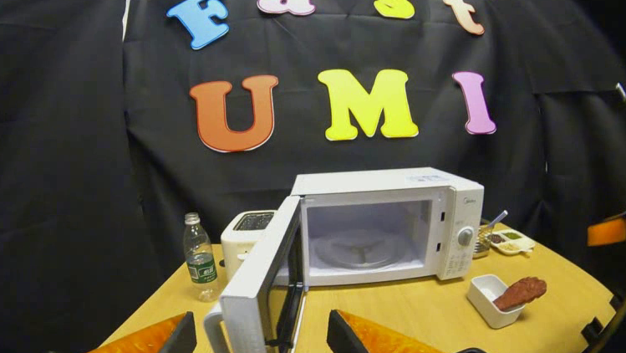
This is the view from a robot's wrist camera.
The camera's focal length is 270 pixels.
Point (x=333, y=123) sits 899 mm from the camera.
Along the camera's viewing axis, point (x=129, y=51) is 736 mm out.
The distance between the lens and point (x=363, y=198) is 483 mm.
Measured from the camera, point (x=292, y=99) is 877 mm away.
